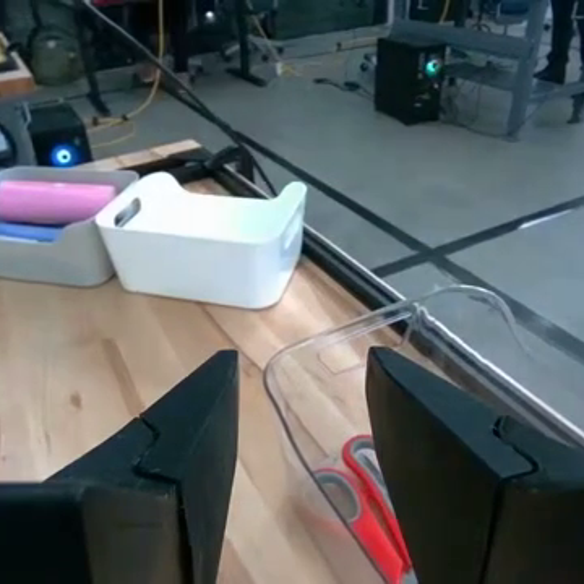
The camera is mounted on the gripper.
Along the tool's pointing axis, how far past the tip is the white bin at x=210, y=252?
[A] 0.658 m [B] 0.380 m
B

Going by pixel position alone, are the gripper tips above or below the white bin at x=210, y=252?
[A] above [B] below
B

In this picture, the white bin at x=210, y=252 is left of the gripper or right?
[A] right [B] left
B

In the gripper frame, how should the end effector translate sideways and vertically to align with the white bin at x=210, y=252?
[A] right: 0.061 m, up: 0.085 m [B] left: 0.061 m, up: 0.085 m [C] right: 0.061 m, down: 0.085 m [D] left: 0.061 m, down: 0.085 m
D

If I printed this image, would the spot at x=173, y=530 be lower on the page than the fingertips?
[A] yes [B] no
A

